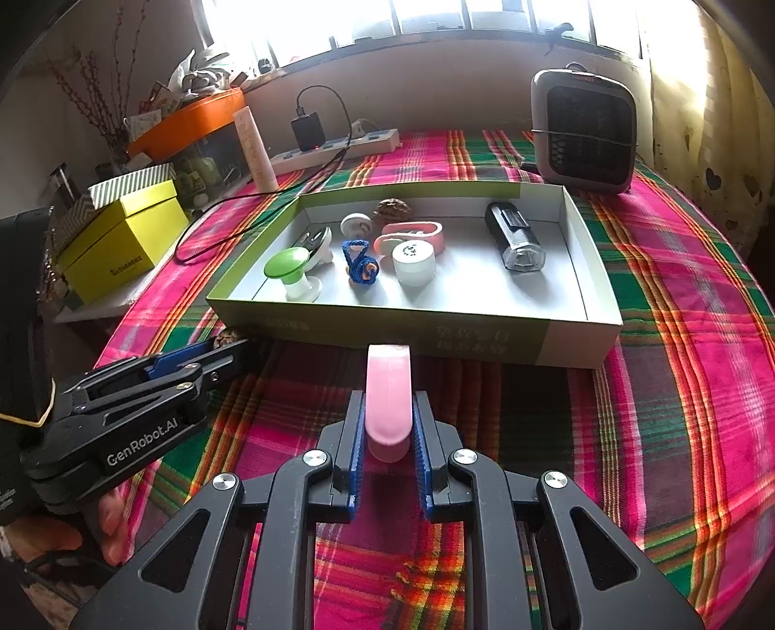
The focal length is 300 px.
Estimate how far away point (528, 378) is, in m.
0.135
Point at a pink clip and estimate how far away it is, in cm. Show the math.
Position in the image: (388, 368)
Edge pixels: (365, 403), (411, 403)
Size in the image = 411 - 365 = 46 px
Real size: about 1.7 cm
Distance = focal length * real size / size in the image = 300 * 1.7 / 46 = 11.1 cm
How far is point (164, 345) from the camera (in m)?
0.219
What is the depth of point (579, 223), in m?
0.158
